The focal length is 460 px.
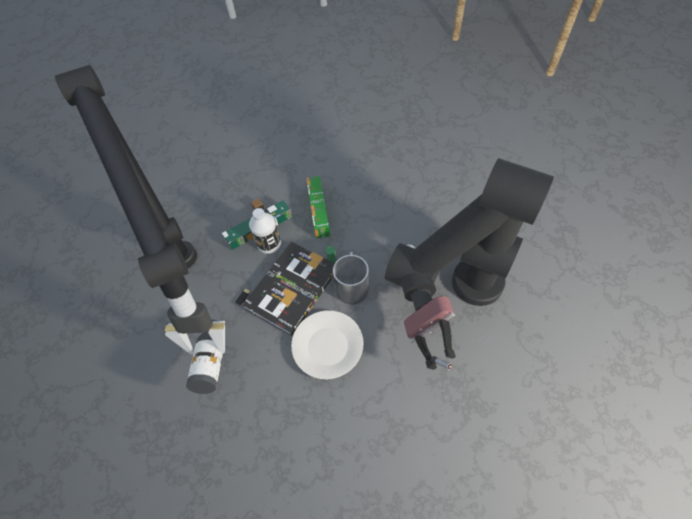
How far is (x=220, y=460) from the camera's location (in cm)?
104.1

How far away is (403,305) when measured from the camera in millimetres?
1214

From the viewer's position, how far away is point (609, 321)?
3.820 ft

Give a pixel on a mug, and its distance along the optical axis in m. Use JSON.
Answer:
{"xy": [351, 274], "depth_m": 1.257}

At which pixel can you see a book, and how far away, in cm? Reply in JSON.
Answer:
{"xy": [291, 288], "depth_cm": 123.0}

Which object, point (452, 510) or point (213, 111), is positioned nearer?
point (452, 510)

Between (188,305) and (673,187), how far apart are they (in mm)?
1389

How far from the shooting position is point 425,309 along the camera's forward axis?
3.462 ft

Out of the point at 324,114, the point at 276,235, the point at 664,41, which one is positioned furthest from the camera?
the point at 664,41

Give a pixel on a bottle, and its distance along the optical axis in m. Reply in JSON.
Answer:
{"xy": [204, 365], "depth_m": 1.023}

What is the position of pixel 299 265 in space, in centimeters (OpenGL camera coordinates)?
(-12.6, -1.8, -126.4)

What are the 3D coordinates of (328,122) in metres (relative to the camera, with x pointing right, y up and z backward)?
(-0.060, 0.467, -1.577)

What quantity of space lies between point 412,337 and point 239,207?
2.210 feet

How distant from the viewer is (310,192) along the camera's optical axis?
4.470 feet

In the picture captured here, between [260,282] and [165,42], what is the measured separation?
3.989ft

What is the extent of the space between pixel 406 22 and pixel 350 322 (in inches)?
51.65

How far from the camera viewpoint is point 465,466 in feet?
3.315

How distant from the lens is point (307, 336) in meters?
1.175

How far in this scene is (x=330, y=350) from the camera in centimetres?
115.7

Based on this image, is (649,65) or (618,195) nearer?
(618,195)
